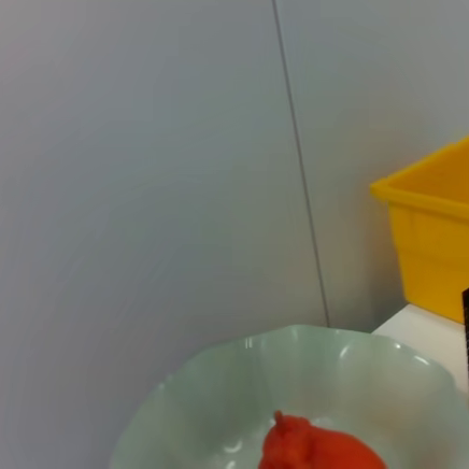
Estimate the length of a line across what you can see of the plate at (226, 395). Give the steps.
Actual size ≈ 19.9 cm
Edge pixels: (150, 396), (465, 396)
Apparent size = 465 - 150 = 315 px
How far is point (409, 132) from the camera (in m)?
0.605
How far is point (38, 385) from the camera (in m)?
0.398
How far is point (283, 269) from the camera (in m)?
0.523
